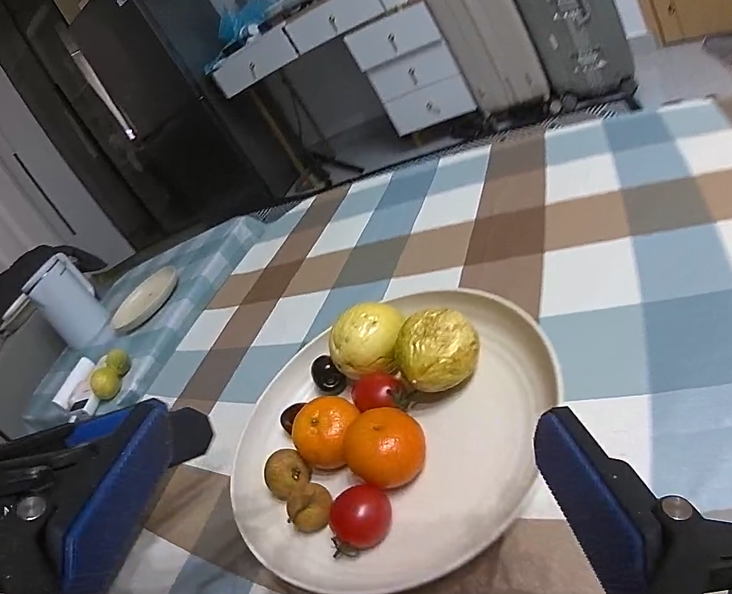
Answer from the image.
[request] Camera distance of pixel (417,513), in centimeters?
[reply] roughly 21.2 centimeters
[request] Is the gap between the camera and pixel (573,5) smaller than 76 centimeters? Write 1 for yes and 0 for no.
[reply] 0
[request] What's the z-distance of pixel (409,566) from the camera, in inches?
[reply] roughly 7.3 inches
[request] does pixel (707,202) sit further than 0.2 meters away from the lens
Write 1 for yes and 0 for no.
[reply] 1
